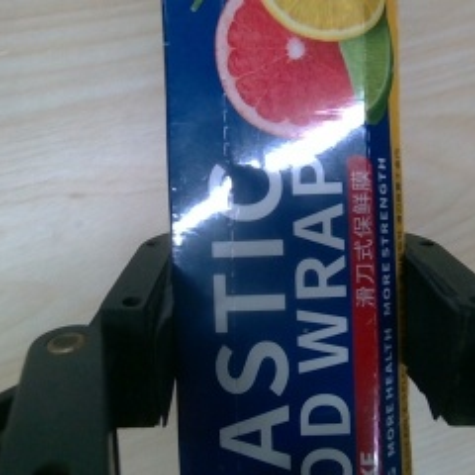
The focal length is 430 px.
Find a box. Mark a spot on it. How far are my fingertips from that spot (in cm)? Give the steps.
Where the fingertips would meet: at (282, 266), depth: about 11.4 cm
Box: at (284, 125), depth: about 8.4 cm
Forward = object depth - fingertip depth = 8.4 - 11.4 = -3.0 cm
Right of the fingertips: about -0.2 cm
Down from the fingertips: about -2.9 cm
Straight-line distance = sqrt(forward^2 + right^2 + down^2) = sqrt((-3.0)^2 + (-0.2)^2 + (-2.9)^2) = 4.2 cm
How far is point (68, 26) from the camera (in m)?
0.130
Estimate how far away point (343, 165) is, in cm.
8.3
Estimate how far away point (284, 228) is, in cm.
8.3
